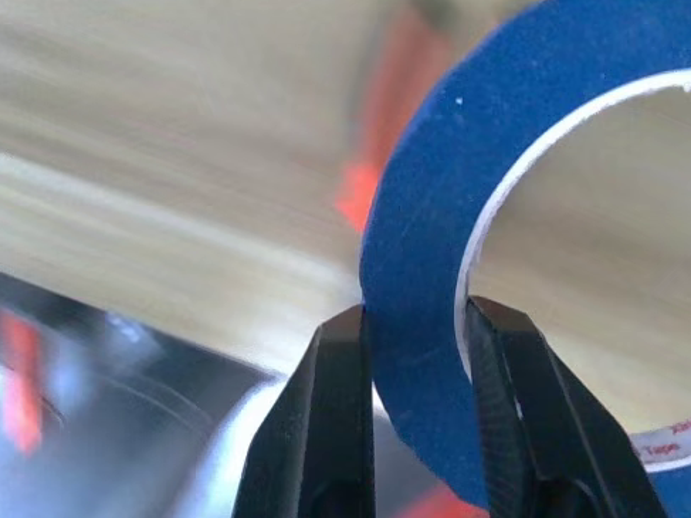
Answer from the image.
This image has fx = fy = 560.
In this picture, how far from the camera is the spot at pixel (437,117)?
About 89 millimetres.
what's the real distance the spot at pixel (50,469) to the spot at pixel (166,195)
About 158 millimetres.
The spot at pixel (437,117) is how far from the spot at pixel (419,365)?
About 43 millimetres.
